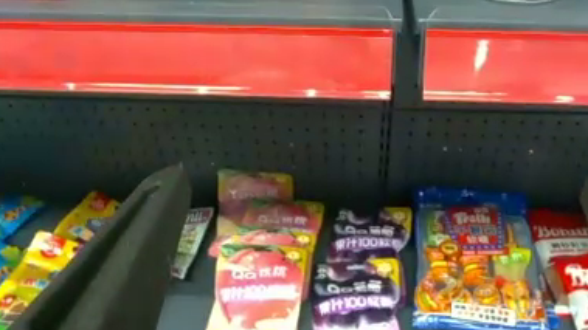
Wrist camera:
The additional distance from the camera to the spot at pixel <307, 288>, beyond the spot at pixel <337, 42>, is 34.5 centimetres.
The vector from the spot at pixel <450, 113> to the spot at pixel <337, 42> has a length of 40.9 centimetres.
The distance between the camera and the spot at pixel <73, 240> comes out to 73.1 centimetres.
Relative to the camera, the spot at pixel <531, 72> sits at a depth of 27.2 centimetres.
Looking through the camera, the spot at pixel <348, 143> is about 70.2 centimetres away.
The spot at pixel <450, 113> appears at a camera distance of 65.2 centimetres.
